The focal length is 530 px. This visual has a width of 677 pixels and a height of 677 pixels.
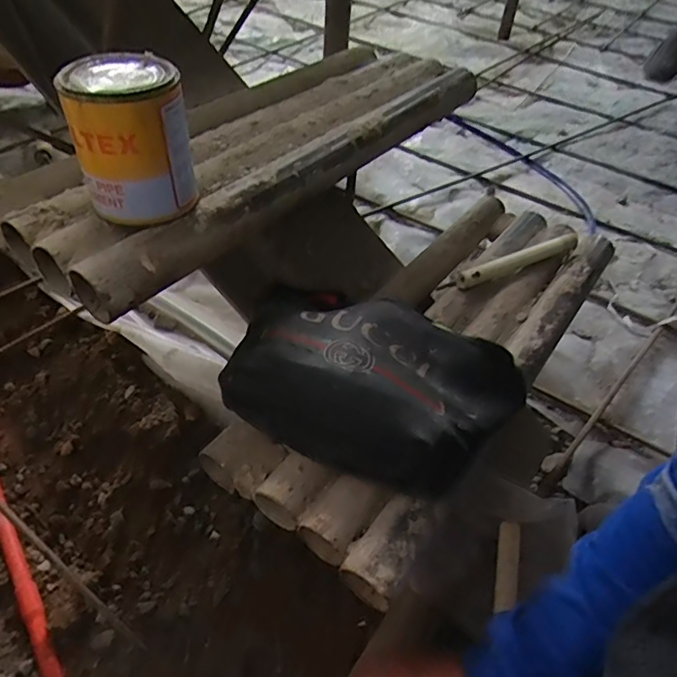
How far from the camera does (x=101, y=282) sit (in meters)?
0.378

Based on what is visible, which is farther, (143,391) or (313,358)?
(143,391)

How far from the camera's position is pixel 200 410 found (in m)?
0.771

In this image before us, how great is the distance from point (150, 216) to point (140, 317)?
572 millimetres

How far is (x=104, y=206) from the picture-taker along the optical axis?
1.349 ft

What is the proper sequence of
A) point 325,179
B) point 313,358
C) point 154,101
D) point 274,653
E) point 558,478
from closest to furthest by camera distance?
point 154,101 < point 313,358 < point 325,179 < point 274,653 < point 558,478

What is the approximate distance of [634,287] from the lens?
1.033m

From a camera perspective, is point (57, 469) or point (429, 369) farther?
point (57, 469)

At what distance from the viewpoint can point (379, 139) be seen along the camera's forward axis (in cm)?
57.3

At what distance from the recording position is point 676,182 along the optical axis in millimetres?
1234

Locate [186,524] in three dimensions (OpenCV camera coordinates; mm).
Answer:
(-202, 248, 709)

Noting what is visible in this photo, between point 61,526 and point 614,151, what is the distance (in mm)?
1416

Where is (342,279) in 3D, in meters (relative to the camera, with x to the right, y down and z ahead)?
(0.005, -0.073, 0.663)

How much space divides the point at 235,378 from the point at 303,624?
0.363 meters

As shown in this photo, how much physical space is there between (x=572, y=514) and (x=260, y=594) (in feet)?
1.302

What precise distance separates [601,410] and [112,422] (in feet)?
2.445

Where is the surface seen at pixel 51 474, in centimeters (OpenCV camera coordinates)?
(-42.8, 20.3, 79.4)

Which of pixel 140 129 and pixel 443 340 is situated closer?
pixel 140 129

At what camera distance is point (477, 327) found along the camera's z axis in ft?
1.962

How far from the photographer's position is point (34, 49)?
67.2 cm

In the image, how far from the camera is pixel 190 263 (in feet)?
1.412

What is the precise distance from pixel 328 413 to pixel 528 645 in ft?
0.755

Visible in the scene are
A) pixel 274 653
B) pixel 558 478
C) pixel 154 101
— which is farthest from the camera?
pixel 558 478
